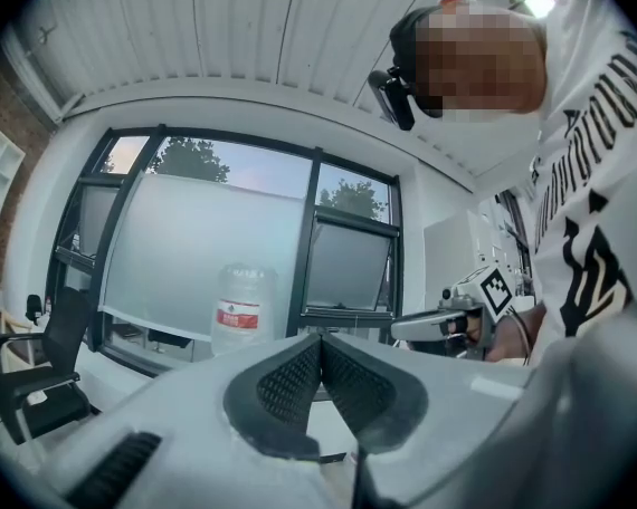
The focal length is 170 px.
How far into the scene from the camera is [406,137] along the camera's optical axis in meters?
1.412

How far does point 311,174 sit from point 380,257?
100.7 centimetres

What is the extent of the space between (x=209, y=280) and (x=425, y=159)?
2342 mm

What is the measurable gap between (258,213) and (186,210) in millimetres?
614

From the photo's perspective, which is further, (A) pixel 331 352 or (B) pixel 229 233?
(B) pixel 229 233

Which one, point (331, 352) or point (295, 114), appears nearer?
point (331, 352)

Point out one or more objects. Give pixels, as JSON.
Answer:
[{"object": "tall frosted window", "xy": [203, 249]}, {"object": "large water jug", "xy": [241, 304]}, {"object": "black chair", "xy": [39, 381]}]

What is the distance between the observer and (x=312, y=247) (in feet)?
4.320

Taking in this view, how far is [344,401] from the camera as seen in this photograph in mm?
77

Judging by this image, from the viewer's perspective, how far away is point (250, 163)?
1380 mm

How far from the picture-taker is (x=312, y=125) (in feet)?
4.146

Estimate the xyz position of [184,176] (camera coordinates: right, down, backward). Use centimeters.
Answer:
(-119.7, -69.2, -120.2)

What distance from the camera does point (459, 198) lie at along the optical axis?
64.23 inches

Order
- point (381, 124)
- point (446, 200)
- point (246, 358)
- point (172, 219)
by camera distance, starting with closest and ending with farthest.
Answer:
point (246, 358), point (172, 219), point (381, 124), point (446, 200)

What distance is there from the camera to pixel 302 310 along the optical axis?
1.188 meters

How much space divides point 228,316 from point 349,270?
3.621 feet

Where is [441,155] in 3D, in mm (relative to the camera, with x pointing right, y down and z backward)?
(1442, -1156, -1537)

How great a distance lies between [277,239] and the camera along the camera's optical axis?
129.3 cm
